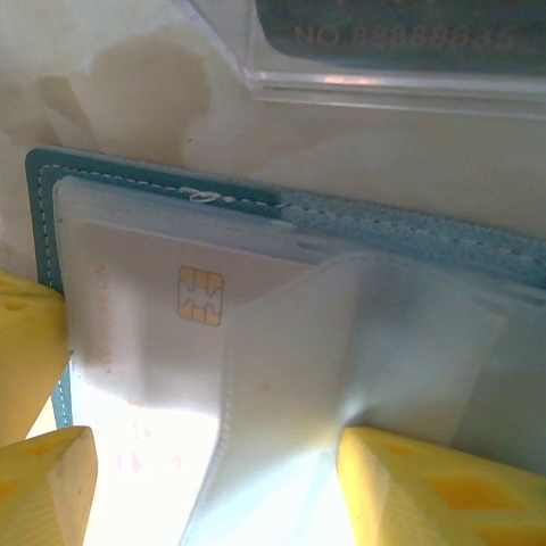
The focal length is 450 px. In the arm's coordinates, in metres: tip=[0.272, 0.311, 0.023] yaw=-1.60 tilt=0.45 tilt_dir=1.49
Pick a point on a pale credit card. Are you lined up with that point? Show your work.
Pale credit card: at (150, 307)
Going straight down, the gripper lands at: (227, 436)
Offset right in the image ≈ -0.017 m
Offset up in the image ≈ 0.027 m
Image right, in the arm's axes = (cos(yaw), sin(yaw)) = (cos(-1.60), sin(-1.60)) = (-0.029, -1.000)
Image up, in the arm's axes = (-sin(yaw), cos(yaw)) = (1.000, -0.029)
Move = offset right × image right + offset up × image up = -0.017 × (-0.029, -1.000) + 0.027 × (1.000, -0.029) = (0.027, 0.016) m
Goal = tip + move = (0.272, 0.311) + (0.027, 0.016) = (0.299, 0.327) m
Distance to move = √(0.027² + 0.016²) = 0.031 m
Lined up (within 0.02 m)? 0.031 ≥ 0.02, so no
